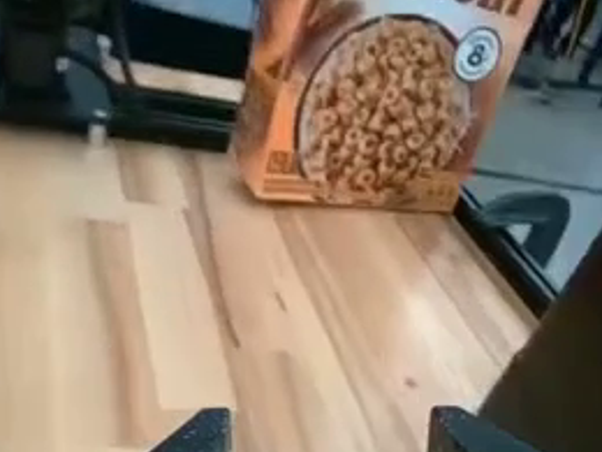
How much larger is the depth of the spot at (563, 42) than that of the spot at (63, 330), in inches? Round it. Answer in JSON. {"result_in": 160}
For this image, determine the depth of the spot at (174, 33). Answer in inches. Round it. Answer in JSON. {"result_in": 61}
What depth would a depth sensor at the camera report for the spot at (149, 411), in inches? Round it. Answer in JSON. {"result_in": 14}
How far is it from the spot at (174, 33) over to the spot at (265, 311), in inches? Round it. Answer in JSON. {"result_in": 47}
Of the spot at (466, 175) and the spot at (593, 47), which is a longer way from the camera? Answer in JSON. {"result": "spot at (593, 47)"}
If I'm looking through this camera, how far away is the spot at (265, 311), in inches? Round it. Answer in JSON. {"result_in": 18}
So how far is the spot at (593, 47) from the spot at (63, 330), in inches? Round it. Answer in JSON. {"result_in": 180}
